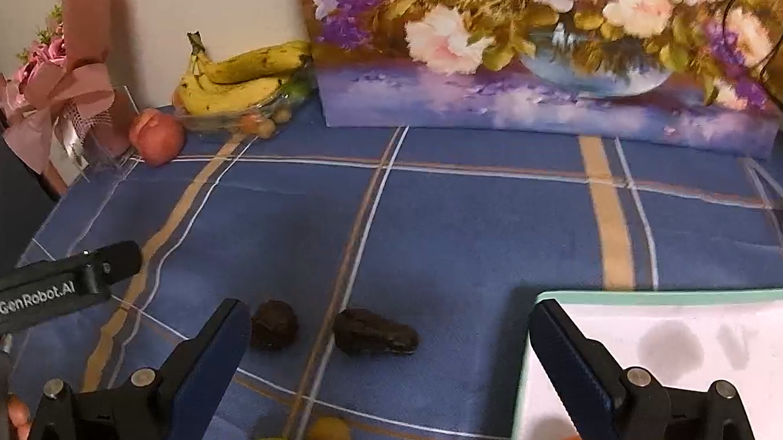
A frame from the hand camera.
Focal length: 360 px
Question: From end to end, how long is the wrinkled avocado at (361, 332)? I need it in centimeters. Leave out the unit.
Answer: 5.1

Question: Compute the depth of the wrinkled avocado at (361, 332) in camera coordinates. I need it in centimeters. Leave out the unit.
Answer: 20.8

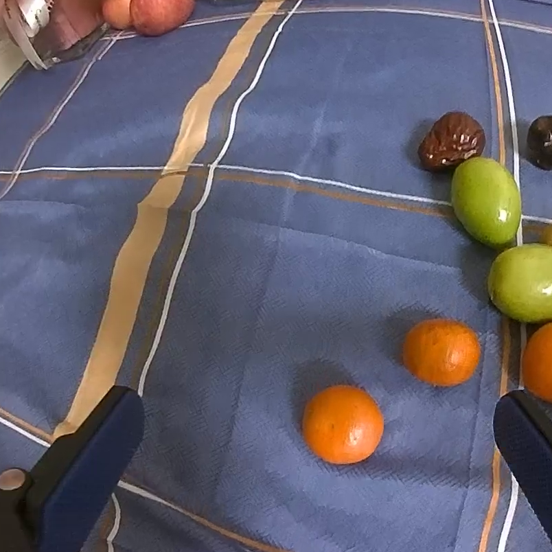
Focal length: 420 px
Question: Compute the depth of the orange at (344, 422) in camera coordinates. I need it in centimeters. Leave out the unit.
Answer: 16.6

